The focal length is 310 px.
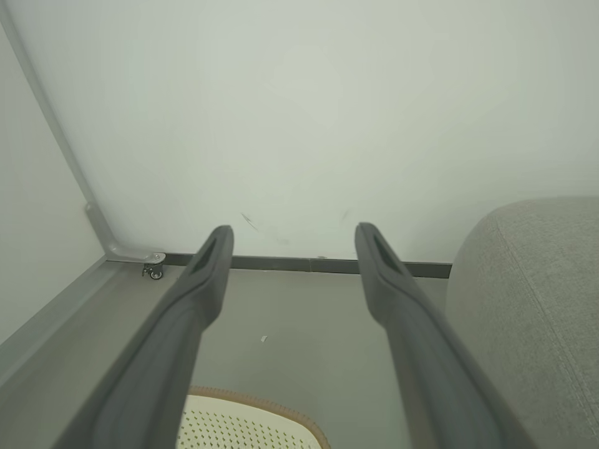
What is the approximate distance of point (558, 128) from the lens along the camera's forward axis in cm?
56.1

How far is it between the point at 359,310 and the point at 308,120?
1.471 ft

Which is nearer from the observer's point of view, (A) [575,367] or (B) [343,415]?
(A) [575,367]

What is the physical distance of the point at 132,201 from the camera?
0.860m

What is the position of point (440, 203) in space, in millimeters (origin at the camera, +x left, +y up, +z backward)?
(-305, 45, -685)

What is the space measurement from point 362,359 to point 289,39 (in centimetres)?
63.8

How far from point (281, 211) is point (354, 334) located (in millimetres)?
335

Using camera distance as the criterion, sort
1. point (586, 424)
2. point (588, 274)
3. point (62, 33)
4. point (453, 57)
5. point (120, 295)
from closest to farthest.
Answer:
point (586, 424) < point (588, 274) < point (453, 57) < point (62, 33) < point (120, 295)

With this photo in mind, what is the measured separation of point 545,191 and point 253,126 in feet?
1.984

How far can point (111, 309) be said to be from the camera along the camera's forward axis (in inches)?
32.67

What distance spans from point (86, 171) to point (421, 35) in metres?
0.889

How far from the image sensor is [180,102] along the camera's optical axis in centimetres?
67.1

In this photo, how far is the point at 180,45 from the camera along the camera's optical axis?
602 mm

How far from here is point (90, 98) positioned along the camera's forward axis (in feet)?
2.316

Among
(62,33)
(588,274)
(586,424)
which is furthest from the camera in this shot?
(62,33)

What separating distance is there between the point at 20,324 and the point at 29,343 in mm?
57

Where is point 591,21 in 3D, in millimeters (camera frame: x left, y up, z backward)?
(-443, 308, -464)

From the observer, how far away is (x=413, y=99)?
1.907 feet

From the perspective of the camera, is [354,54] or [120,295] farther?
[120,295]

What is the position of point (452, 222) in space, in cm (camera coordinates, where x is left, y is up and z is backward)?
(-34.0, 0.4, -70.5)

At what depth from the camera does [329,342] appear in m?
0.672

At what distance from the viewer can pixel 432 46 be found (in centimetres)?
52.8

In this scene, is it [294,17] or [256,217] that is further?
[256,217]
